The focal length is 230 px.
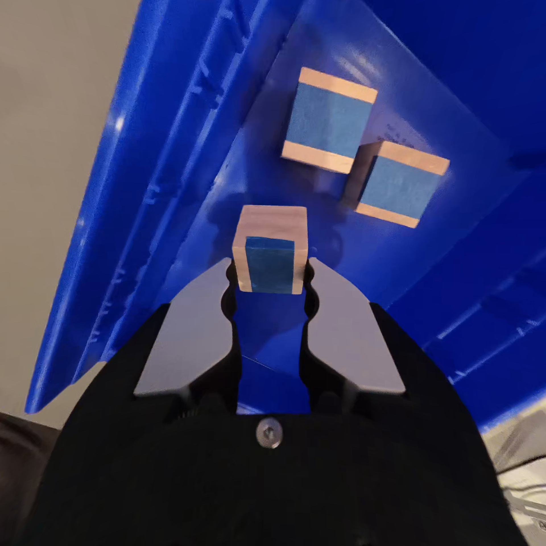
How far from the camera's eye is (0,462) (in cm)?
30.6

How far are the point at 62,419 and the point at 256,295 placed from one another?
31.1cm

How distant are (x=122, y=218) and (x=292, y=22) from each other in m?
0.142

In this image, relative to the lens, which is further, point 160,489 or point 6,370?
point 6,370

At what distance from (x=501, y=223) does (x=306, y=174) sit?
0.140 meters

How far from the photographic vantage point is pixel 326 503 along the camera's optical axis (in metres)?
0.041

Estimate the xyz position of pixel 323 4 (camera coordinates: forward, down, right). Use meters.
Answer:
(0.125, -0.147, 0.028)

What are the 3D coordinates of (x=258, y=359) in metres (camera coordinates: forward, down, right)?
(0.240, 0.091, -0.016)

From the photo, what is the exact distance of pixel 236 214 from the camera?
17.5cm

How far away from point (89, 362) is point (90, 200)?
0.132m

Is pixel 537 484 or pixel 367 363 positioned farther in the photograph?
pixel 537 484

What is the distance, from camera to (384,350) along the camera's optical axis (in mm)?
74

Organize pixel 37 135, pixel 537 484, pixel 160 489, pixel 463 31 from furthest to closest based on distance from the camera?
pixel 537 484 → pixel 37 135 → pixel 463 31 → pixel 160 489

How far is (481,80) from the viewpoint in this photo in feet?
0.403

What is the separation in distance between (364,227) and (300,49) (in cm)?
11.8

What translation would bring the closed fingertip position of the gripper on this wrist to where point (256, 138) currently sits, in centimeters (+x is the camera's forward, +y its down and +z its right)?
(0.7, -8.4, -1.0)

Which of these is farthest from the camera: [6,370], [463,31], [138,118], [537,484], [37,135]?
[537,484]

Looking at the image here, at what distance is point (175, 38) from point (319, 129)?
0.074 metres

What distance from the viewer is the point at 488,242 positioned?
0.161 meters

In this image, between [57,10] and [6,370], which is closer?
[57,10]

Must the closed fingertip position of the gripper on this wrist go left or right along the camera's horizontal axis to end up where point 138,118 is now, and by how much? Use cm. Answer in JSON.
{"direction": "left", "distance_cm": 3.9}

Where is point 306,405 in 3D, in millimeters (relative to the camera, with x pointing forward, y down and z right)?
(235, 136, 35)

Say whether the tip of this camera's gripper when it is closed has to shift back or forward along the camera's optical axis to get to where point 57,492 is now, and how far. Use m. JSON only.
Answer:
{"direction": "back", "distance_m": 0.100}

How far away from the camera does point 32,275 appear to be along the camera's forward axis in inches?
7.90

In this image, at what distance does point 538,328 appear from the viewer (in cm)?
12.2

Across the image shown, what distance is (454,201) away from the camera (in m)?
0.169

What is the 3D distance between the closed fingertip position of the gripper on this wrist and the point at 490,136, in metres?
0.167
